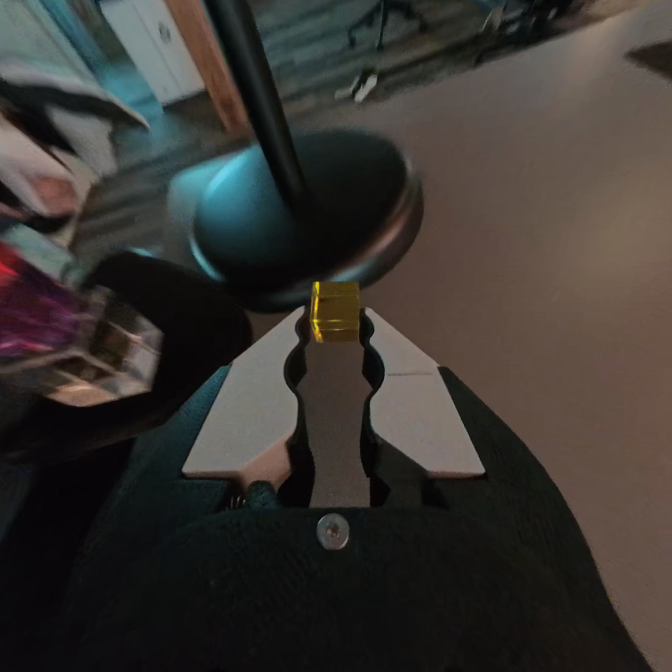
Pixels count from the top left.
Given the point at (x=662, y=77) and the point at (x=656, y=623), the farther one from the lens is the point at (x=662, y=77).
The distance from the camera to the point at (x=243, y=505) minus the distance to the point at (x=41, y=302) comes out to -4.4 centimeters.
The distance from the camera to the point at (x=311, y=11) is 335.7 centimeters.
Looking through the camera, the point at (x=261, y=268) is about 24.3 centimeters away.
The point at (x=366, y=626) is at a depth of 4.0 centimeters.
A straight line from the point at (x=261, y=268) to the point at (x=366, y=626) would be 23.6 centimeters long.
